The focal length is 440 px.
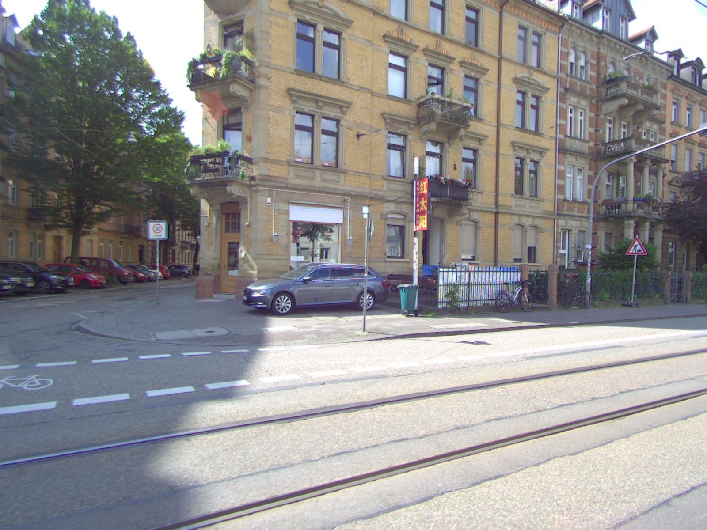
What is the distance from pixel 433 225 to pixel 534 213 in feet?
22.4

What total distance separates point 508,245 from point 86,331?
20434 millimetres

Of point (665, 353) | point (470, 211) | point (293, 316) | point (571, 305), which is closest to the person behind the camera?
point (665, 353)

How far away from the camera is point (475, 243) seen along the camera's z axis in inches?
909

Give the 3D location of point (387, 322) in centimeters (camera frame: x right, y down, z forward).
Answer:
(87, 140, 1108)

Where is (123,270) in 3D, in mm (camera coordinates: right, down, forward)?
(-16924, 413, 32077)

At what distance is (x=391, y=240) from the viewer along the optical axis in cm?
2286

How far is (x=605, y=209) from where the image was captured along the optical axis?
91.4 feet

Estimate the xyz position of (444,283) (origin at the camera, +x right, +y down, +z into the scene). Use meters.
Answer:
(2.94, 0.59, 14.10)

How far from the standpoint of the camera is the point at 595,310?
612 inches

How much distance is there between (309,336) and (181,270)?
46460 mm

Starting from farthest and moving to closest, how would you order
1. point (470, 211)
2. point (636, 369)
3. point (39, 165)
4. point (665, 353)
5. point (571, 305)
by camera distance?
point (39, 165) > point (470, 211) > point (571, 305) > point (665, 353) > point (636, 369)

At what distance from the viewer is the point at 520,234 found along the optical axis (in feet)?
81.0

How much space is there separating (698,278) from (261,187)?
73.7ft

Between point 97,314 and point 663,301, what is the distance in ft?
74.9

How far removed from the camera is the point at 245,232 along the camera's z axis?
56.0 feet

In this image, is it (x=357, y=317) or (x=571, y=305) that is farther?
(x=571, y=305)

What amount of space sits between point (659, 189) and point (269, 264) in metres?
30.6

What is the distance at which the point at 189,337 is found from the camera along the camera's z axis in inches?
355

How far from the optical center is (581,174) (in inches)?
1087

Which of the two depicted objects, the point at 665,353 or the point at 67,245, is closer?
the point at 665,353

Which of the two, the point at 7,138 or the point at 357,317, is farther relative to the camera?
the point at 7,138

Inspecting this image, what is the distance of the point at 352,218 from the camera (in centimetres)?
1901
